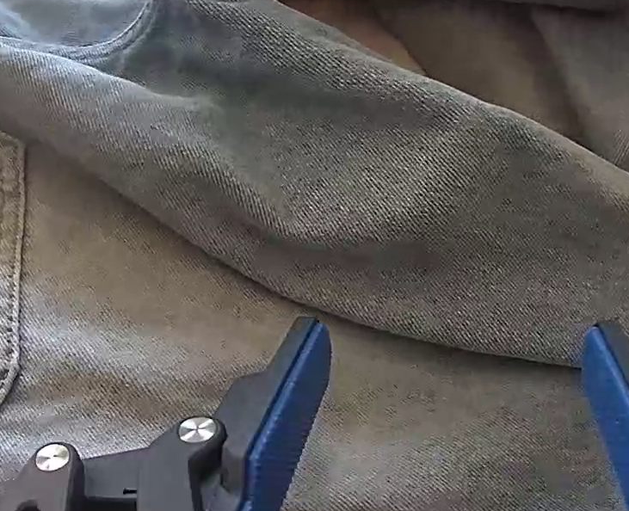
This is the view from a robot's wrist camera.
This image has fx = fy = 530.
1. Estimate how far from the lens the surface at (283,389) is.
Roughly 3.8 in.
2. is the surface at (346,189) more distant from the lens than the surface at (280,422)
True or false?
true
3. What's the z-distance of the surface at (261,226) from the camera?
Roughly 5.5 in from the viewpoint.
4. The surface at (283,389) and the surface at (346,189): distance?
Around 2.4 in, point to point.
